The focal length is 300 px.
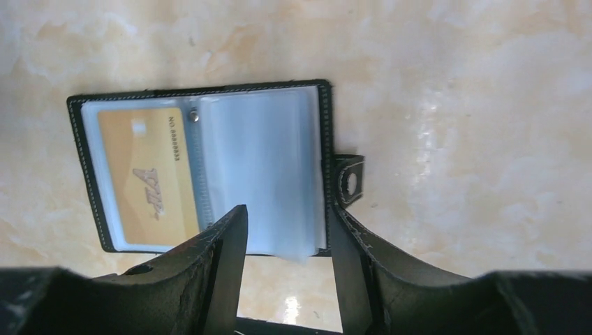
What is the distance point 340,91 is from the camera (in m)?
0.163

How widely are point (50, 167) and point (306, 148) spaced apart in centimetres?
17.3

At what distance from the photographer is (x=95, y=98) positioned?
0.580 feet

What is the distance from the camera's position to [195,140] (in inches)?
6.83

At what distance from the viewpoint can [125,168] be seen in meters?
0.180

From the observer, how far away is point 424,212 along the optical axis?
0.571 ft

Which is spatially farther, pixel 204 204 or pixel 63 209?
pixel 63 209

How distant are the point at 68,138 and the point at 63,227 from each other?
0.065 metres

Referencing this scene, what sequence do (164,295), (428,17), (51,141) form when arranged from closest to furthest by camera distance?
(164,295) < (428,17) < (51,141)

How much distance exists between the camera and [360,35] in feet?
0.509

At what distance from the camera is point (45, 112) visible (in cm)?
18.9

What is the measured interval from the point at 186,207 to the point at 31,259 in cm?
14.2

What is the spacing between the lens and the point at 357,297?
8.7cm

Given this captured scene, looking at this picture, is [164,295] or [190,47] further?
[190,47]

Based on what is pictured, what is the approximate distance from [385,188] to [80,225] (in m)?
0.205

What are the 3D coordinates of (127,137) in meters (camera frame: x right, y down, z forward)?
(-0.098, -0.018, 0.174)

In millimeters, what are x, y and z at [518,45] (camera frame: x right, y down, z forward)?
(110, -61, 147)

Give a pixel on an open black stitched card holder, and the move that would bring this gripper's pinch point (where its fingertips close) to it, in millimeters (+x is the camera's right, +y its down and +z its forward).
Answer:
(265,154), offset (-13, -29, 21)
